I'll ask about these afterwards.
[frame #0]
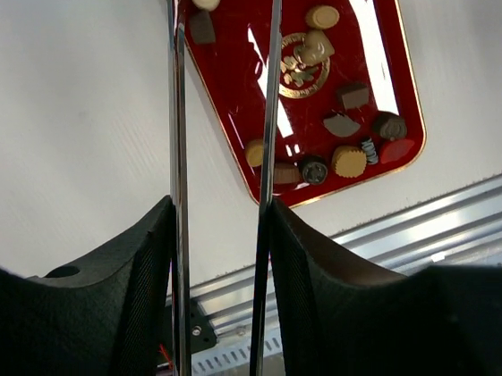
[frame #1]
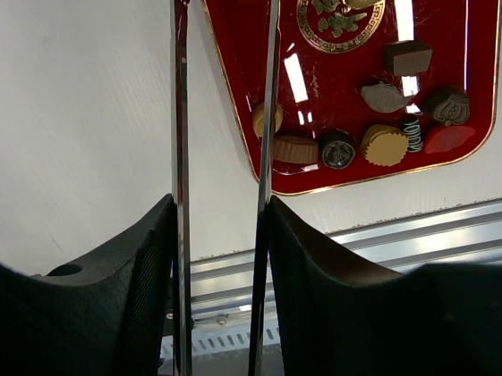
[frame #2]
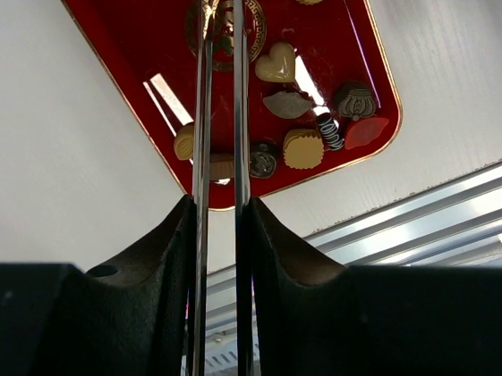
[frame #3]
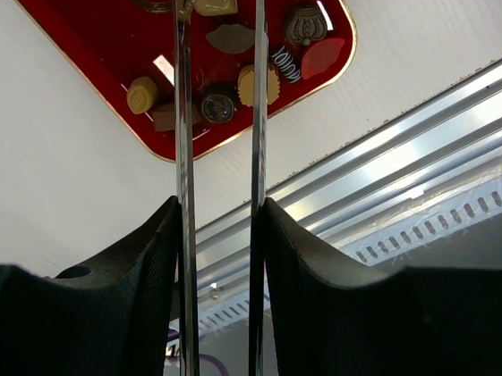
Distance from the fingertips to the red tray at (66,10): 18.4 cm.
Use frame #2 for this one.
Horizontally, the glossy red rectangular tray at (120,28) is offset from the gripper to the left.
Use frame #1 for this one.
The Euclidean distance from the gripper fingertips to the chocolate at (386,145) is 15.0 cm.
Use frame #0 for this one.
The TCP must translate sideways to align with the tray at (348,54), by 10.9 cm to the right.
